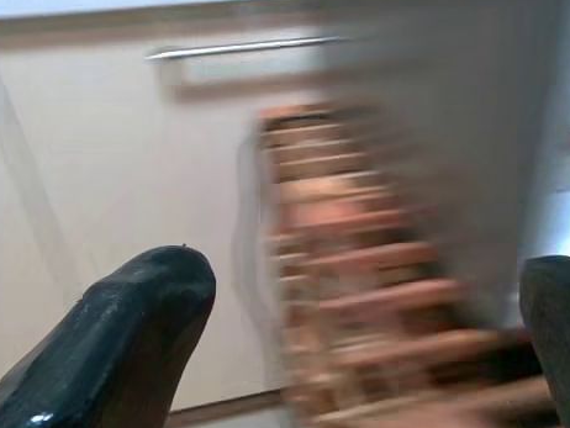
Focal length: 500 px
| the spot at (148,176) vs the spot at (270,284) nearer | the spot at (148,176) |
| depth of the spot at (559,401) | 8 cm |
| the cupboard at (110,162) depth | 65 cm |
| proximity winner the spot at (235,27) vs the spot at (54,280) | the spot at (235,27) |
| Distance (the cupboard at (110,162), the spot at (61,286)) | 21 cm |
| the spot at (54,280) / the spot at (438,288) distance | 58 cm |
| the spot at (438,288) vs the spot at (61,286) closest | the spot at (438,288) |
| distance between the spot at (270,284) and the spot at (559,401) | 71 cm |
